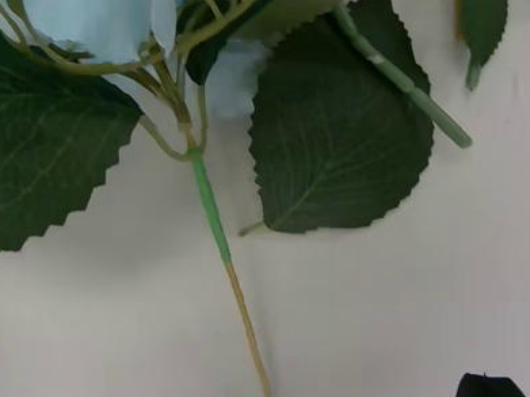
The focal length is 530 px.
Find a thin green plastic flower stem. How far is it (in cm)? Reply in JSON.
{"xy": [343, 18], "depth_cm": 21.4}
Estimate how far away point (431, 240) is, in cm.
24.0
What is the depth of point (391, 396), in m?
0.25
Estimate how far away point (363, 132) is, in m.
0.21
